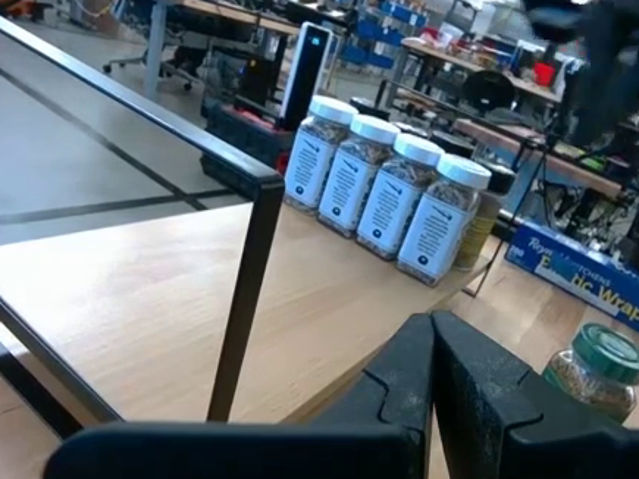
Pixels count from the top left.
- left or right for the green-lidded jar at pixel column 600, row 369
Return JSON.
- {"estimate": "right"}
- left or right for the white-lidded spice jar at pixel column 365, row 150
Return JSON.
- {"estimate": "left"}
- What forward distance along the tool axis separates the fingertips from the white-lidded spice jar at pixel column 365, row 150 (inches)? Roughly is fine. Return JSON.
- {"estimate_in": 13}
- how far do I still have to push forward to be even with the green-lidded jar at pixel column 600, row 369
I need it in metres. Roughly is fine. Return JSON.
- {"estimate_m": 0.14}
